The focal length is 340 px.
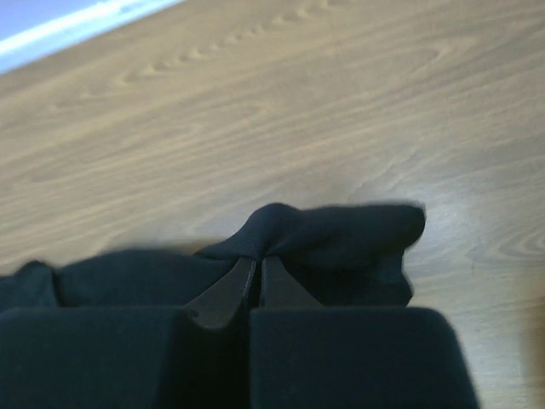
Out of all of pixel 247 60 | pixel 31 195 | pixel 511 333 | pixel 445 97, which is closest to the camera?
pixel 511 333

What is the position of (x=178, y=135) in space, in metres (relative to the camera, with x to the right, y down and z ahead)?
(-0.093, -0.068, 0.321)

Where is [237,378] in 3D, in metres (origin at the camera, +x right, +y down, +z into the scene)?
(-0.007, 0.031, 0.060)

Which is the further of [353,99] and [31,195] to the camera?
[31,195]

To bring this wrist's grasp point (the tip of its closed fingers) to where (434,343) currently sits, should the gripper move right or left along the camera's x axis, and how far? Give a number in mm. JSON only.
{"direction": "right", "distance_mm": 21}

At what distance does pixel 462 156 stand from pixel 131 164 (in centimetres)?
29.7

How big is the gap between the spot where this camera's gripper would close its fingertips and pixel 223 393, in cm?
9.1

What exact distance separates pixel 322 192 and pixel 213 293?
200 mm

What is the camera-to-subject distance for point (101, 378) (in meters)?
0.030

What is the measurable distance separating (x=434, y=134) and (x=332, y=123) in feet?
0.265

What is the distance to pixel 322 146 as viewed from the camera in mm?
283

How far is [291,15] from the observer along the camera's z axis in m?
0.302

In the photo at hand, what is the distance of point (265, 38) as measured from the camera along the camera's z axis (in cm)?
30.7

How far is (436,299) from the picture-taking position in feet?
0.817

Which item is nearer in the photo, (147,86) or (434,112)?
(434,112)

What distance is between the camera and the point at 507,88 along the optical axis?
25.0 centimetres

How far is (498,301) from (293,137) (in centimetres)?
20.0

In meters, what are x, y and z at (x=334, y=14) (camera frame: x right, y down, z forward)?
(0.052, -0.169, 0.291)

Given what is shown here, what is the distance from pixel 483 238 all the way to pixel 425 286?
0.055 m

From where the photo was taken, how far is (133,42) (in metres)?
0.347

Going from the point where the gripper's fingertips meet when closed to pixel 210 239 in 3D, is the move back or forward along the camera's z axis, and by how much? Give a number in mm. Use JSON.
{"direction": "forward", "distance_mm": 153}

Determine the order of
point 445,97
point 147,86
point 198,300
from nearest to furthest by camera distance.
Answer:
point 198,300 < point 445,97 < point 147,86

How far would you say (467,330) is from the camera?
242 mm

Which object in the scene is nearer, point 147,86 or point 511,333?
point 511,333

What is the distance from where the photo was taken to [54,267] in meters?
0.345

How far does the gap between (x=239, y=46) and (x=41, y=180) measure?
0.846 feet

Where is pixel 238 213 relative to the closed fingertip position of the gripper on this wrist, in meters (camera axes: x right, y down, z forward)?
(-0.026, -0.013, 0.148)
